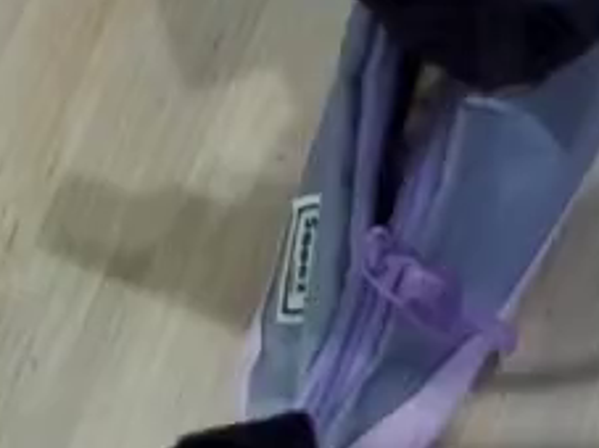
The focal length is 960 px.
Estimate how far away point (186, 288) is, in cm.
35.4
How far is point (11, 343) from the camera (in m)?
0.358
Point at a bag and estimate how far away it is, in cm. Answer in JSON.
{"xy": [444, 164], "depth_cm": 25.6}
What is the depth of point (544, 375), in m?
0.334
